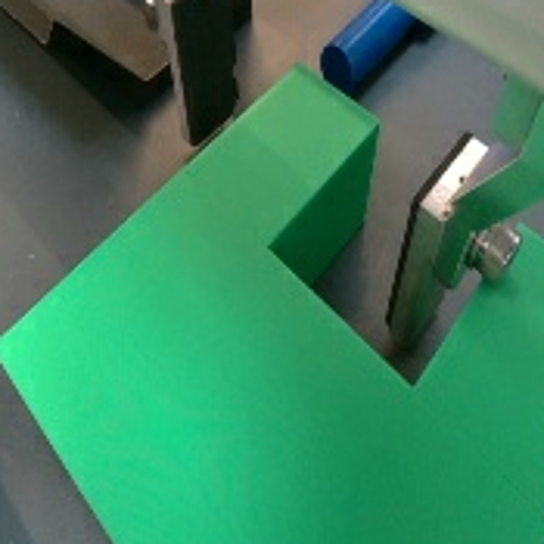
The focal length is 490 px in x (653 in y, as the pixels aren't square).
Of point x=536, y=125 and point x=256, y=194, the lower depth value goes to point x=536, y=125.
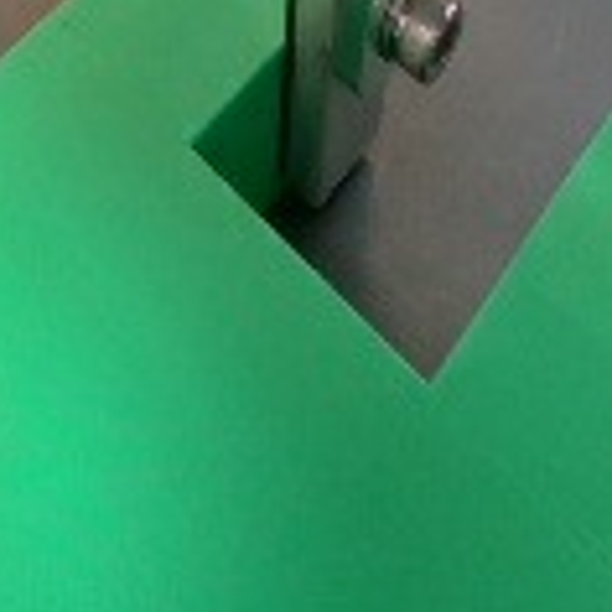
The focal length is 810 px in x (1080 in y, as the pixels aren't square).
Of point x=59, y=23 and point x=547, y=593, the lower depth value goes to point x=547, y=593.
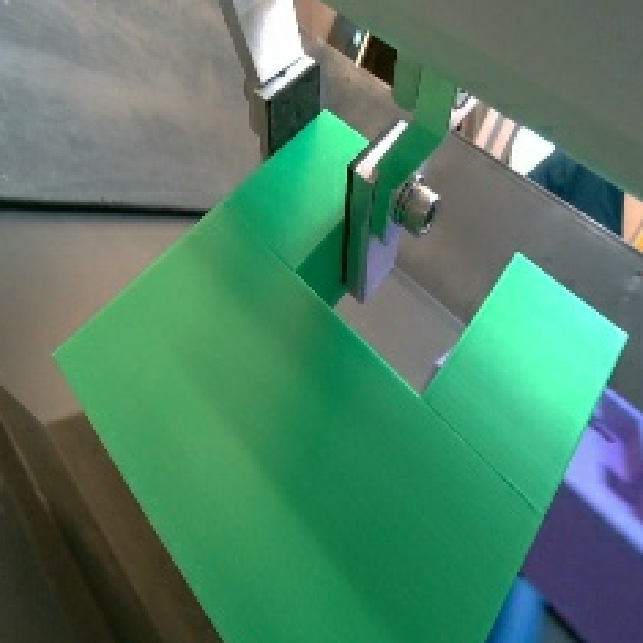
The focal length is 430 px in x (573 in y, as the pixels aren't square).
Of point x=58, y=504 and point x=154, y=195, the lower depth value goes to point x=58, y=504.
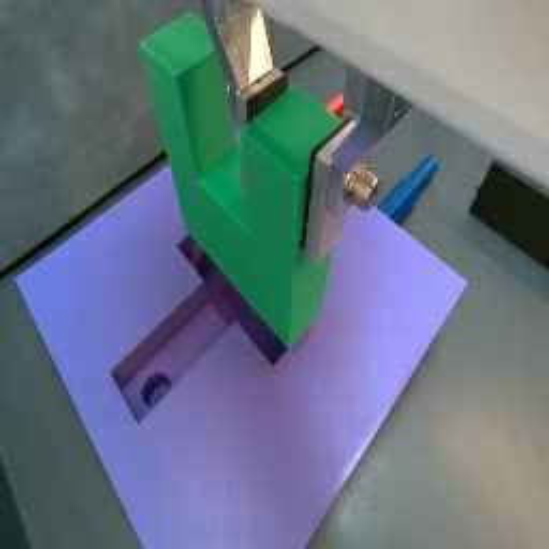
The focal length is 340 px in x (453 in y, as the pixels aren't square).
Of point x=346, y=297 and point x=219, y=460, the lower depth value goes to point x=219, y=460.
